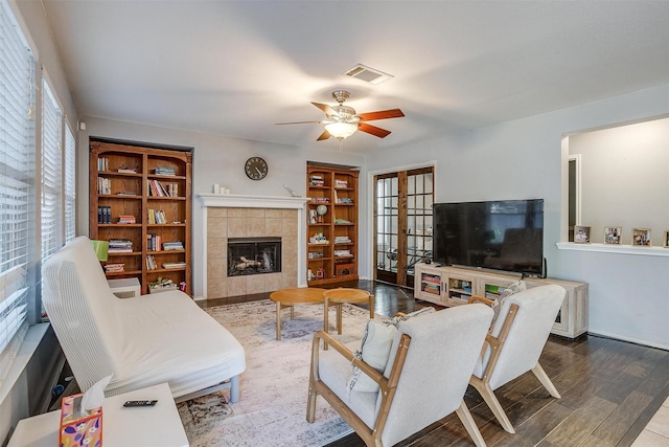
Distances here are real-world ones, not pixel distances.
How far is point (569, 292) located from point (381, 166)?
12.2 feet

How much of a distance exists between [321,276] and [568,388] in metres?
4.48

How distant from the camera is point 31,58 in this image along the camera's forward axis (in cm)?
184

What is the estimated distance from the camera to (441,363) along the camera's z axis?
5.11 ft

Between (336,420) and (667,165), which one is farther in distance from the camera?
(667,165)

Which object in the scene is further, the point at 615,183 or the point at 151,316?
the point at 615,183

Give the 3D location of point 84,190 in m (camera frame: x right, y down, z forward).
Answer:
(-3.23, -0.43, 4.30)

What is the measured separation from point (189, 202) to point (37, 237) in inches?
127

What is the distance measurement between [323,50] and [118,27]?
140cm

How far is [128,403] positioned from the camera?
4.69 ft

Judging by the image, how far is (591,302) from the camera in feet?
12.0

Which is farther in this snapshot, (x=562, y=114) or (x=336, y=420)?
(x=562, y=114)

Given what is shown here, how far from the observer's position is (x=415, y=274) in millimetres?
5059

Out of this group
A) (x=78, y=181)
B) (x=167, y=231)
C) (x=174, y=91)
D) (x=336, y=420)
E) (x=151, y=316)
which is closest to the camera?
(x=336, y=420)

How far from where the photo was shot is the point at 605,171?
4.49m

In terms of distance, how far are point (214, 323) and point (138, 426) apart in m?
1.31

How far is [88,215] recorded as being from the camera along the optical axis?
4.34 meters

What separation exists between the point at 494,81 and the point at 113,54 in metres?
3.24

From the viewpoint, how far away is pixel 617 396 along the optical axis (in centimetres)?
237

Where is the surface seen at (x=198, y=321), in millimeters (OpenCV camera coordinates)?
(-1066, 768, 2607)

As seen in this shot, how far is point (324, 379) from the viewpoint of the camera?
1945 millimetres

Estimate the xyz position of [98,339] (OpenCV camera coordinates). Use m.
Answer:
(-1.20, 0.59, 1.69)

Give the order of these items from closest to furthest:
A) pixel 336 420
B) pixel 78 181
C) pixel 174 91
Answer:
pixel 336 420, pixel 174 91, pixel 78 181
